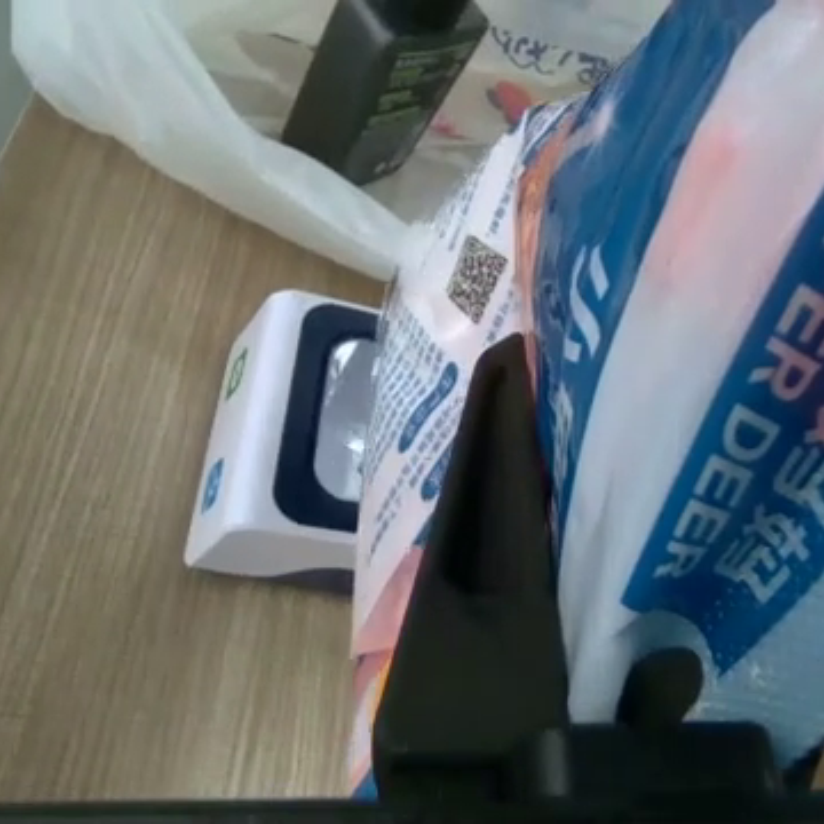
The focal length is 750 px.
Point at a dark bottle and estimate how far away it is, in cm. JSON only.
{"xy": [397, 46], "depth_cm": 29.7}
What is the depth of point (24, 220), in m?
0.29
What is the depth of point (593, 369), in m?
0.07
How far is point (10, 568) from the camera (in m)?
0.23
